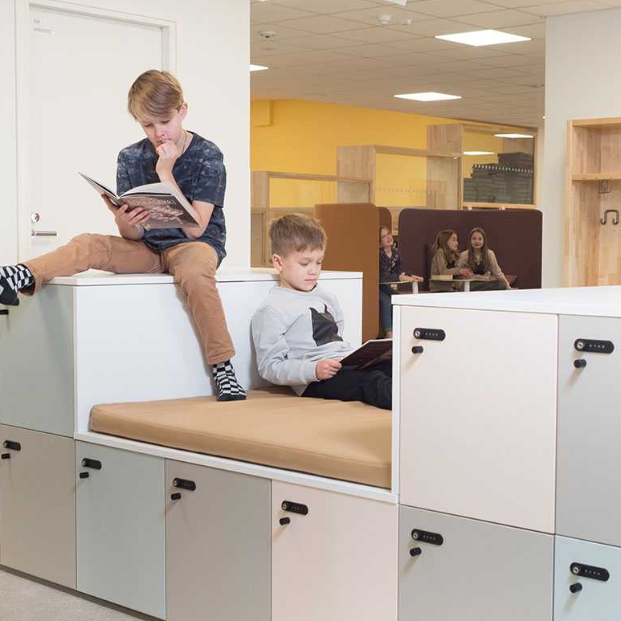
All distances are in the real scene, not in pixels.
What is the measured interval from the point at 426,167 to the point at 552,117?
14.6 feet

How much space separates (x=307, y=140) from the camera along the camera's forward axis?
15129mm

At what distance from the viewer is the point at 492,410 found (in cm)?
228

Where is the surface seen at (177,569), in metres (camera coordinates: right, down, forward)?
(-0.36, 0.69, 2.96)

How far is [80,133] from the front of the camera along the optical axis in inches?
195

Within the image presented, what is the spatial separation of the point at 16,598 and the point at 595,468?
6.26ft

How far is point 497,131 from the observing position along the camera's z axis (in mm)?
14989

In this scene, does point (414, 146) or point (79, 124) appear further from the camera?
point (414, 146)

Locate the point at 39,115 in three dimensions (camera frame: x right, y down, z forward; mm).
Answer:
(-1159, -836, 4793)

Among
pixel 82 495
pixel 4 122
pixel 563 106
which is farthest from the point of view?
pixel 563 106

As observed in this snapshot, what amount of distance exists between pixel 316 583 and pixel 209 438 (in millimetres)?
495

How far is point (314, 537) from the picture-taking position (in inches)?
103

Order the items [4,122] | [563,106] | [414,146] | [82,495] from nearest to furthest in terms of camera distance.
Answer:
[82,495] → [4,122] → [563,106] → [414,146]

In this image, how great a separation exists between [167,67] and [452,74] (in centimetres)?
656

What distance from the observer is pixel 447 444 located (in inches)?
92.8

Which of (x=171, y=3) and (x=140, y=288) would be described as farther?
(x=171, y=3)

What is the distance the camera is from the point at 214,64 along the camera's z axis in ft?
17.8

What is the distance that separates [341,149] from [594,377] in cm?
1009

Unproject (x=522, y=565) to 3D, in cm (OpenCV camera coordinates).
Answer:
(43, 51, 223)

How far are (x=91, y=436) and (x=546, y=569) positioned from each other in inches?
59.2

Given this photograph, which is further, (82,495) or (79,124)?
(79,124)

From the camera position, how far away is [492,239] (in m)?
9.28

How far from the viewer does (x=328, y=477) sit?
2.60 meters
